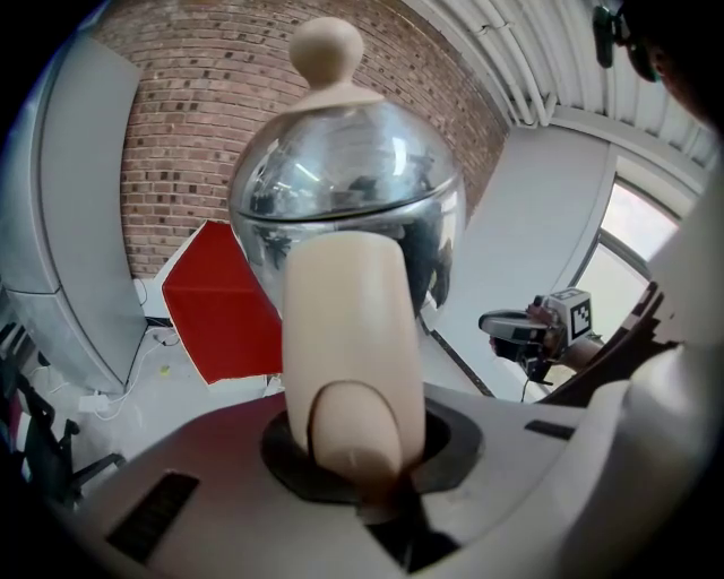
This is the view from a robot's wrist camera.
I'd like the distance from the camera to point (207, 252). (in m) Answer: Looks like 0.487 metres.
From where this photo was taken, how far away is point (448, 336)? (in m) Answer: Its depth is about 1.754 metres.
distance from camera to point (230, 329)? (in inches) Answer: Close to 18.1 inches.
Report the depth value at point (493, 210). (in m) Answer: The camera is 1.400 metres from point (493, 210).
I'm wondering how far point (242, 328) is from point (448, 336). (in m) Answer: My estimate is 1.891 metres.
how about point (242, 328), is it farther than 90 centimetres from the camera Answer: No
